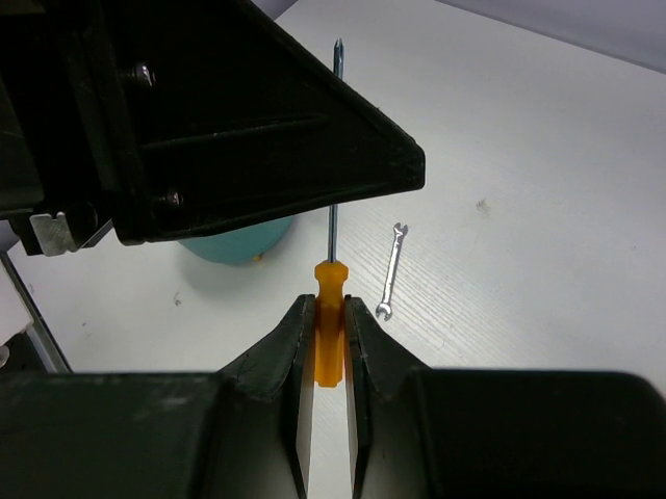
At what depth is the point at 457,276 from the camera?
40.5cm

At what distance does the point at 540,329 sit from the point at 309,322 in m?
0.321

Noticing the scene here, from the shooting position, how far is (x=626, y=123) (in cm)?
43.7

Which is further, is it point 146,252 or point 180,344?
point 146,252

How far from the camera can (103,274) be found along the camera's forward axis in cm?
51.7

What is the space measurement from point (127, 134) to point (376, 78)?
52.5 cm

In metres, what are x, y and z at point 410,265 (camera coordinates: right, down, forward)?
(0.083, 0.018, 0.423)

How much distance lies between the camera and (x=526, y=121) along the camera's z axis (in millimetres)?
470

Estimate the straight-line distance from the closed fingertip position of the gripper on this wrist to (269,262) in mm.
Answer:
323

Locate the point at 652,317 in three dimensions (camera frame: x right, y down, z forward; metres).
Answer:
(0.277, 0.060, 0.346)

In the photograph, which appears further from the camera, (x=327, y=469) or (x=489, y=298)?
(x=489, y=298)

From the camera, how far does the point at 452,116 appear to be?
0.499 meters

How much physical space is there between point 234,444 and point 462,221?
41.6cm

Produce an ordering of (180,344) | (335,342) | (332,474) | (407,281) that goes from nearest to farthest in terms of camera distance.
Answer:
1. (335,342)
2. (332,474)
3. (407,281)
4. (180,344)

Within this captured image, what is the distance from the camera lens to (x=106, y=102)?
88mm

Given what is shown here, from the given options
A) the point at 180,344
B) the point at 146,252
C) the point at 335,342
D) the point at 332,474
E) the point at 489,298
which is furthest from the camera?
the point at 146,252

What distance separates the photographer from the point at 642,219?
0.386m

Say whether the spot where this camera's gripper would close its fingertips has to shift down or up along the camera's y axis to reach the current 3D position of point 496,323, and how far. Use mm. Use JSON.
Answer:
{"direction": "down", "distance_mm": 49}

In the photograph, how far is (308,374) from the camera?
4.01 inches

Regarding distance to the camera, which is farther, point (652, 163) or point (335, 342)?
point (652, 163)

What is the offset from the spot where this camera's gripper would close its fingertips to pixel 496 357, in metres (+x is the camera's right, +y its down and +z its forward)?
(0.149, 0.076, 0.213)

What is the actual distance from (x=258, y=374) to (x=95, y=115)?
6.5 cm

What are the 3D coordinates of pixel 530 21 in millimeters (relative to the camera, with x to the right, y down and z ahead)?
(270, -305, 546)

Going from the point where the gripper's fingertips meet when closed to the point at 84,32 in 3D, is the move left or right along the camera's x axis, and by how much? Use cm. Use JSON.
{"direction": "left", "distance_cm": 4.9}

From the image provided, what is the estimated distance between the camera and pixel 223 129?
104 millimetres

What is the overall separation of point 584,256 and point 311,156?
367 millimetres

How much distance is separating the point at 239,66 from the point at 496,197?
15.34 inches
